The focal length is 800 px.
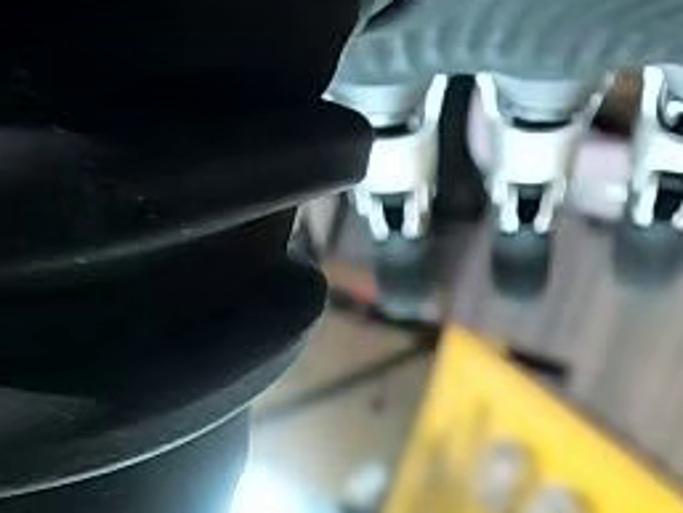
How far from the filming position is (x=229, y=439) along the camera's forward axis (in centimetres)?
6.8

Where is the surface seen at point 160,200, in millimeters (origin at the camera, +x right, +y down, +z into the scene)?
(-11, -3, 52)

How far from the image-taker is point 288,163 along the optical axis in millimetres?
59

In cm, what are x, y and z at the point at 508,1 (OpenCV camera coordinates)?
(1.6, -2.4, 8.2)

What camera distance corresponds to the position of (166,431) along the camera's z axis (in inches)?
2.23

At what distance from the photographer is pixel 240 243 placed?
0.206 feet

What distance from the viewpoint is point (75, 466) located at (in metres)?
0.055

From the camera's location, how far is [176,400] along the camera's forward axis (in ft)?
0.184

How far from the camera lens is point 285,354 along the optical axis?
0.064m

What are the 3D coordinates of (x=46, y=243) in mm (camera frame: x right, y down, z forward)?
(-17, -1, 49)

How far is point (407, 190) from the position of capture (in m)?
0.154

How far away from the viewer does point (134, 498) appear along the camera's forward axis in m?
0.062
